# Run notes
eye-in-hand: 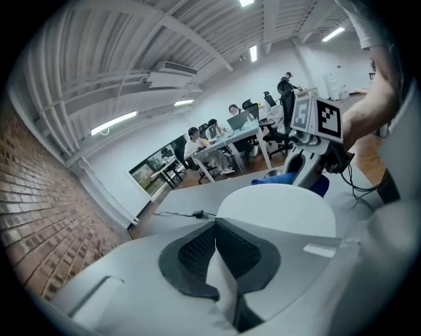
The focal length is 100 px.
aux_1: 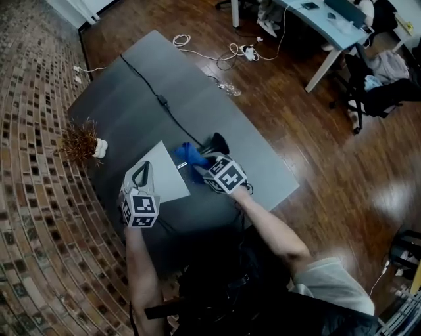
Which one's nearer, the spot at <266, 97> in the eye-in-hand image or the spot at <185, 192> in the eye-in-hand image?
The spot at <185, 192> in the eye-in-hand image
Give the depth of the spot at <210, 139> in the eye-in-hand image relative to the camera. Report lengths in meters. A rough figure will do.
Around 1.7 metres
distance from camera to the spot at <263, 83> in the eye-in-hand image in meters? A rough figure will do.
Around 2.8 metres
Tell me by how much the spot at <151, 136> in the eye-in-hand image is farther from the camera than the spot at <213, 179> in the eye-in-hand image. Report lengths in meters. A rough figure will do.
Around 1.4 metres
